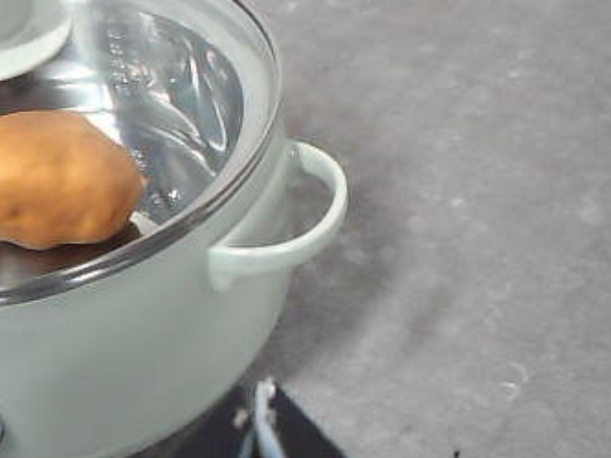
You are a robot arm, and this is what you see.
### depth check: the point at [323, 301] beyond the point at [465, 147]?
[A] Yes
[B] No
B

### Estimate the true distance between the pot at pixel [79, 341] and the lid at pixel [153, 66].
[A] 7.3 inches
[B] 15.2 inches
A

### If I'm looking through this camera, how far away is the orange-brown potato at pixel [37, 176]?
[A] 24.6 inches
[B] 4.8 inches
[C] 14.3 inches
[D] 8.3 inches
C

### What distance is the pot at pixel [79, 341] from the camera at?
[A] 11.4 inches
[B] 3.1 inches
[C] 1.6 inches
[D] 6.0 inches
A

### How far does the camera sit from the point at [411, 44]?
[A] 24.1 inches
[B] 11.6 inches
A

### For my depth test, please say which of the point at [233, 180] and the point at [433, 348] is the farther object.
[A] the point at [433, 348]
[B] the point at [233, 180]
A

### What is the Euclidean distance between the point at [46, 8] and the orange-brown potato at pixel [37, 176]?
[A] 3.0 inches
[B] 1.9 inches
A

